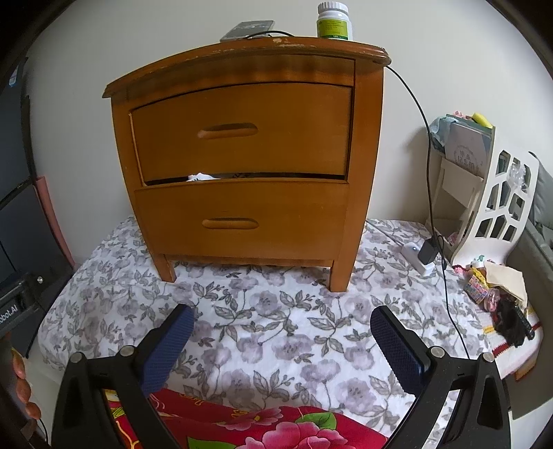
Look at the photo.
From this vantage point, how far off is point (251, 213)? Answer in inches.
14.3 inches.
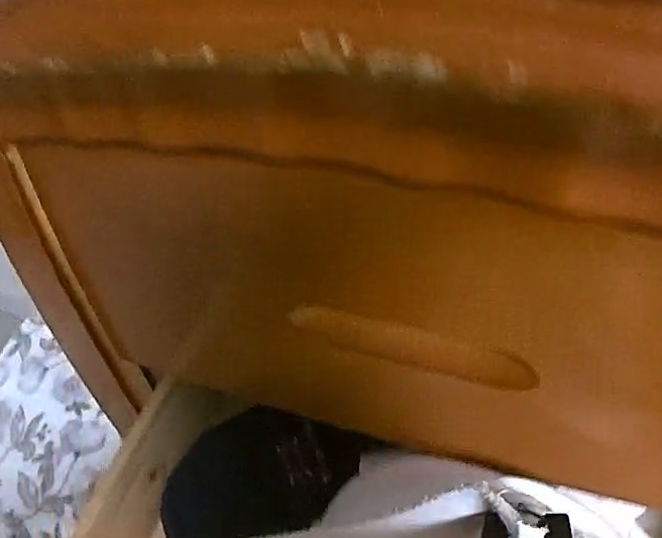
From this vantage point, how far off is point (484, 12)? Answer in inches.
4.1 inches.
